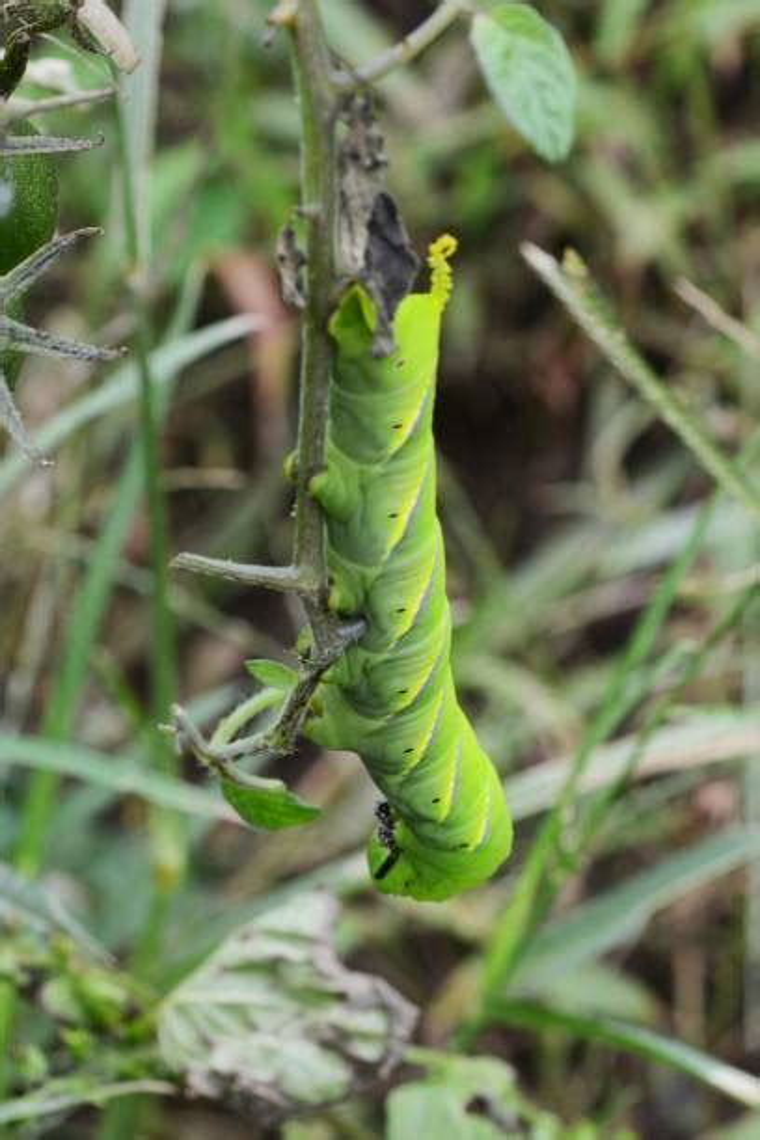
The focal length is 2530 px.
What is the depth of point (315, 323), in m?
0.301
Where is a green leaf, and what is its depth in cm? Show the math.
Position in the image: (282, 1017)
Opposite edges: (159, 1038), (403, 999)
Span in pixels = √((403 − 159)² + (1038 − 999)²) = 247 px
Actual span ≈ 4.2 cm
Distance from the camera = focal length × actual span / span in pixels = 2530 × 4.2 / 247 = 43.0 cm
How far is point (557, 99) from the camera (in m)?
0.315
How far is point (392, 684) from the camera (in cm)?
33.8
